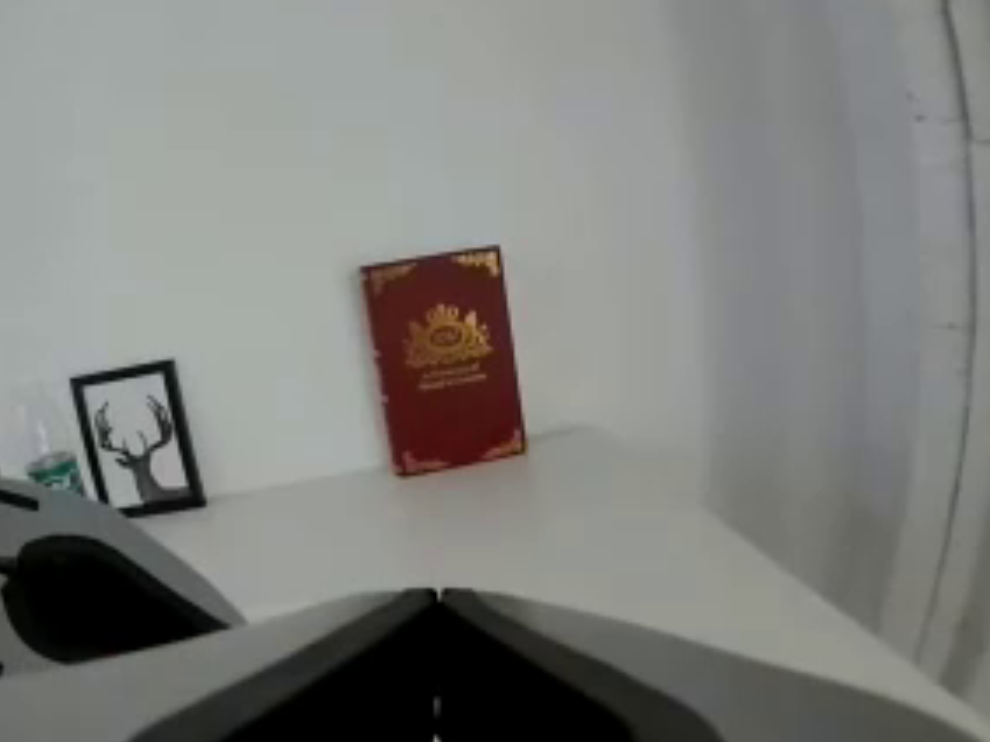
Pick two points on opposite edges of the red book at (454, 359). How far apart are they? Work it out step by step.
Physical size ≈ 16.9 cm
Edges: (380, 371), (511, 351)
Size in pixels = √((511 − 380)² + (371 − 351)²) = 133 px
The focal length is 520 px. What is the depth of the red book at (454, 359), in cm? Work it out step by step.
Distance = focal length × physical size ÷ size in pixels = 520 × 16.9 ÷ 133 = 66.1 cm
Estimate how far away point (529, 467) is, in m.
0.64
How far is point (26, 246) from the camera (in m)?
0.60
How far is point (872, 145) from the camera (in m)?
0.71
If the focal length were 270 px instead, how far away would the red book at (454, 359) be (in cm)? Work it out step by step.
Distance = focal length × physical size ÷ size in pixels = 270 × 16.9 ÷ 133 = 34.3 cm
